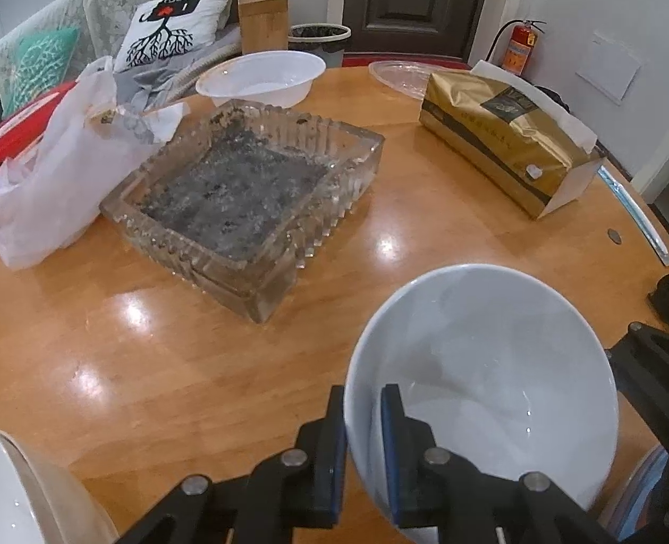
range to the spot at (311, 498):
0.067 metres
nearest to cam (the spot at (513, 413)|the spot at (311, 273)):
the spot at (513, 413)
camera-to-spot at (603, 411) distance:
0.095 metres
camera range to the spot at (264, 427):
0.149 metres
